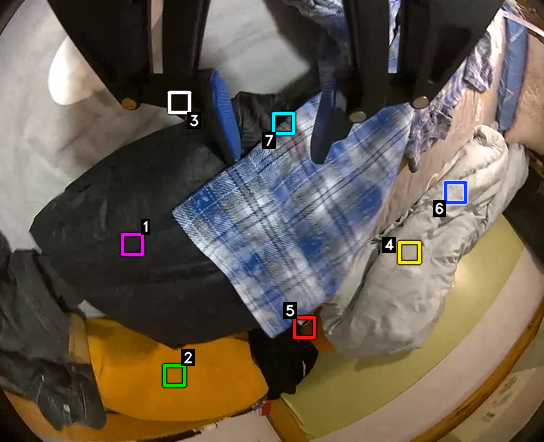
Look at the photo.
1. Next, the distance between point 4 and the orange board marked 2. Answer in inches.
Just about 23.9 in.
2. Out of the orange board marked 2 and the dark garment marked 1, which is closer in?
The dark garment, I think.
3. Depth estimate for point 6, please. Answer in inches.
19.3 in or so.
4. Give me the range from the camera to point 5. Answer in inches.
Looks like 25.6 in.
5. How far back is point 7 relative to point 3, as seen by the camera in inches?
Point 7 is farther by 2.4 in.
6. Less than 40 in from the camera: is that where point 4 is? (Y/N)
Y
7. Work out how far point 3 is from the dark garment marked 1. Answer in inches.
roughly 4.0 in
